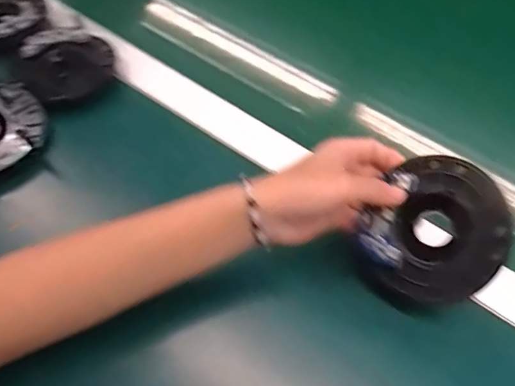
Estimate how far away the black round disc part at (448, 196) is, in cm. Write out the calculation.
Opposite edges: (354, 232), (513, 231)
Actual size ≈ 11.3 cm
Apparent size = √((513 − 354)² + (232 − 231)²) = 159 px
Focal length ≈ 490 px
Depth = focal length × actual size ÷ apparent size = 490 × 11.3 ÷ 159 = 34.8 cm
